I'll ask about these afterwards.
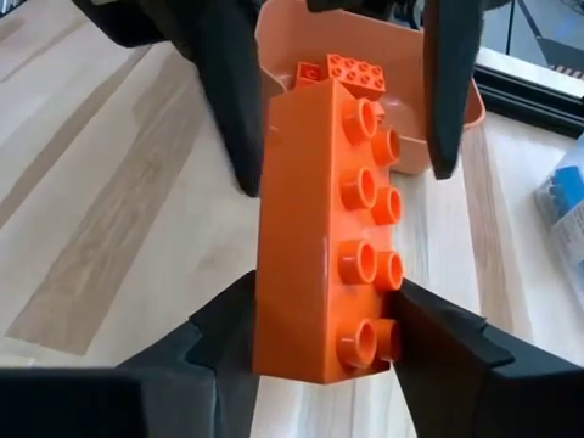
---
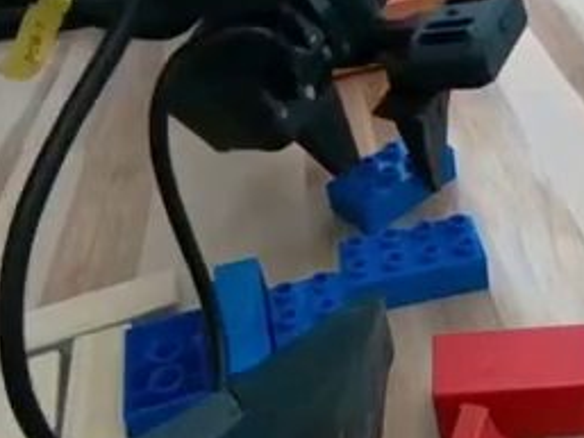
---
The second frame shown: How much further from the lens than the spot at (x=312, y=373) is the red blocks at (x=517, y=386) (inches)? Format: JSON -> {"result_in": 6.5}
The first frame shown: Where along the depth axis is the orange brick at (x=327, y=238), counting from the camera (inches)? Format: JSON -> {"result_in": 3.4}
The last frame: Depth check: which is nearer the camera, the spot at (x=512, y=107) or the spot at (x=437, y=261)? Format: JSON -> {"result": "spot at (x=437, y=261)"}
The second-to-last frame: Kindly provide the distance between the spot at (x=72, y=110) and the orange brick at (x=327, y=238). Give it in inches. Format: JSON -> {"result_in": 13.3}
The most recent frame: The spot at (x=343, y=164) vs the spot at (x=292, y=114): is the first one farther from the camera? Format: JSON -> {"result": true}
